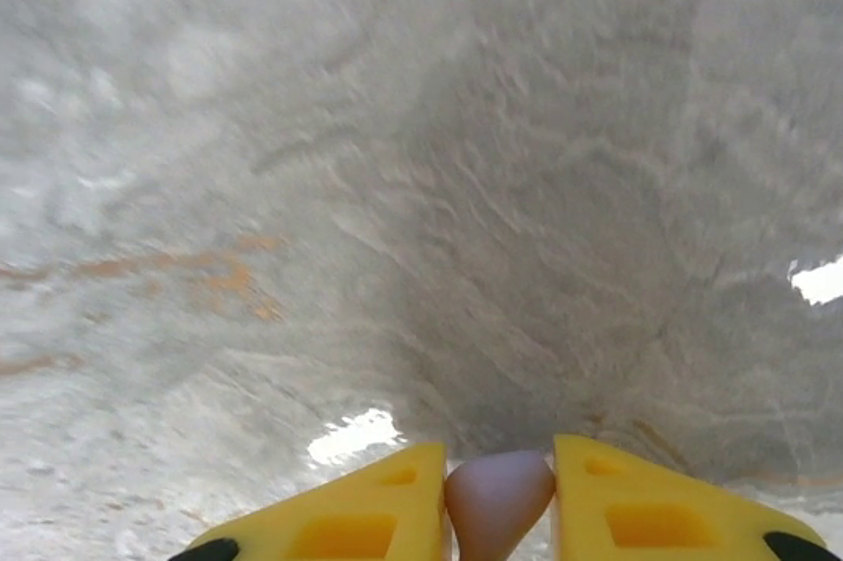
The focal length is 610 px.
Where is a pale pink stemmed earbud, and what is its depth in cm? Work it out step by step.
Position in the image: (499, 497)
Edges: (453, 529), (541, 514)
Size in pixels = √((541 − 453)² + (529 − 514)²) = 89 px
Physical size ≈ 1.3 cm
Distance from the camera = focal length × physical size ÷ size in pixels = 610 × 1.3 ÷ 89 = 8.9 cm
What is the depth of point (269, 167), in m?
0.089
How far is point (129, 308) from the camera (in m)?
0.099
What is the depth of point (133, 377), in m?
0.103
